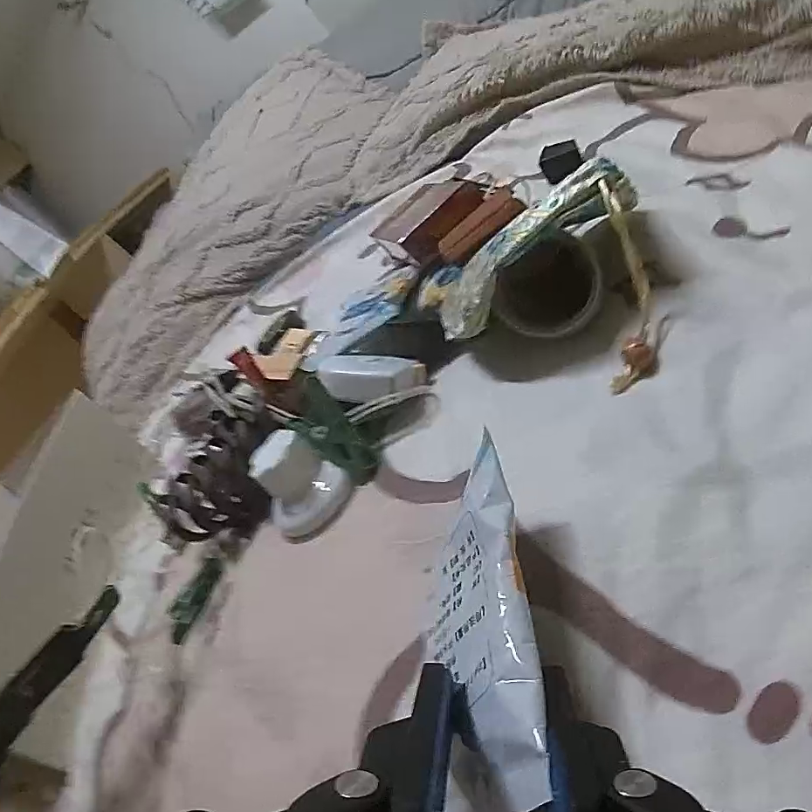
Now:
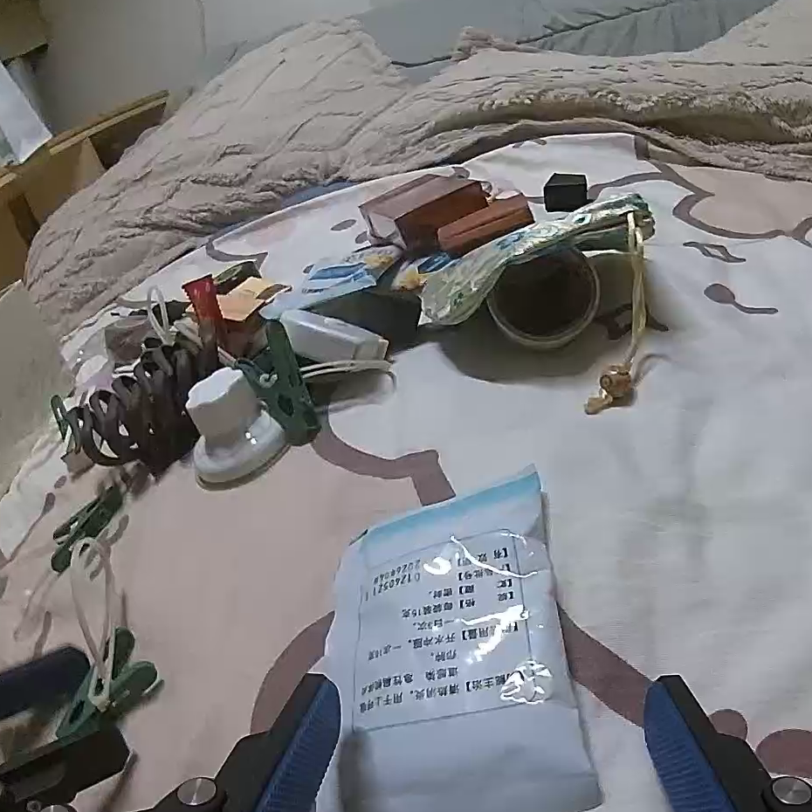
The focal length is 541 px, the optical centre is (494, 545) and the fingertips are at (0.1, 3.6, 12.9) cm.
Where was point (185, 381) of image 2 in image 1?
[248, 449]
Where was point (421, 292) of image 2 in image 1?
[441, 309]
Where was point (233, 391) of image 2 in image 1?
[290, 451]
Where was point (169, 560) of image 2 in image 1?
[272, 615]
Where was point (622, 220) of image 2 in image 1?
[595, 190]
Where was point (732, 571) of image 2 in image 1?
[777, 531]
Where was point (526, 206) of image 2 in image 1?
[512, 196]
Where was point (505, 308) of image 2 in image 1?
[517, 306]
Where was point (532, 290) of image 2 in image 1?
[546, 275]
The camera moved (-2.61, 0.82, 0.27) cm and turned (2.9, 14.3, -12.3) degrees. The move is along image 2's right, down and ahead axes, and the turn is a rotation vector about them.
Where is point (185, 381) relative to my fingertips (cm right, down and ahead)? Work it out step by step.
Same point in image 1: (248, 449)
Lens distortion: too large to triangulate
Depth ≈ 22.0 cm
Right of the camera ≈ -14.8 cm
Down from the camera ≈ -7.9 cm
Offset = (right, down, depth) − fingertips = (-14.8, -7.9, 22.0) − (0.1, 3.6, 12.9) = (-14.9, -11.5, 9.1) cm
Would the fingertips close on that exact spot? no
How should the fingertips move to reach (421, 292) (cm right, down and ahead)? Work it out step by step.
Same point in image 1: (441, 309)
Lens distortion: too large to triangulate
Depth ≈ 23.0 cm
Right of the camera ≈ -3.4 cm
Down from the camera ≈ -11.8 cm
Offset = (right, down, depth) − fingertips = (-3.4, -11.8, 23.0) − (0.1, 3.6, 12.9) = (-3.5, -15.4, 10.1) cm
Would the fingertips close on that exact spot? no
